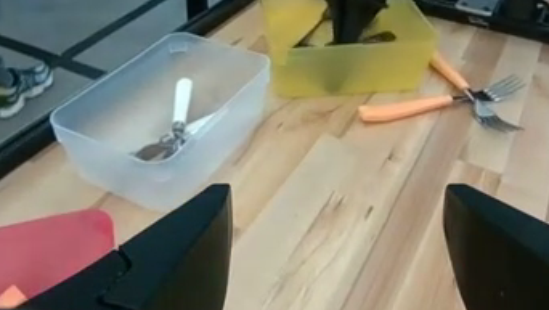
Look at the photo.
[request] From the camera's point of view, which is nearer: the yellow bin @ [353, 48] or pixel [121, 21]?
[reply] yellow bin @ [353, 48]
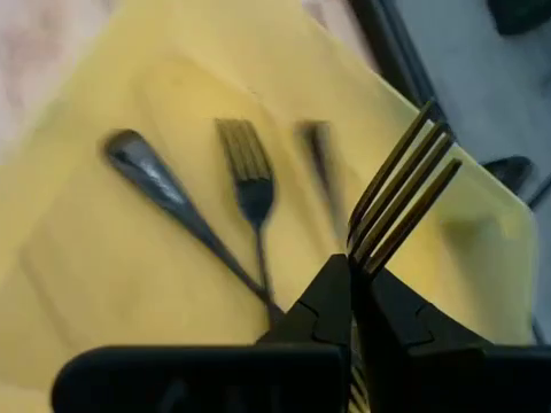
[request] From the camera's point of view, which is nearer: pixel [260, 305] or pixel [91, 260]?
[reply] pixel [91, 260]
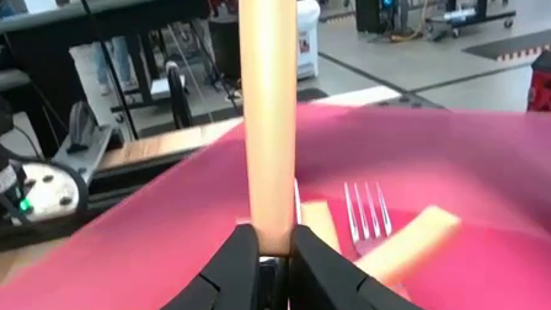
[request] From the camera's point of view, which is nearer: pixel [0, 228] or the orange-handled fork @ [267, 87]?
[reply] orange-handled fork @ [267, 87]
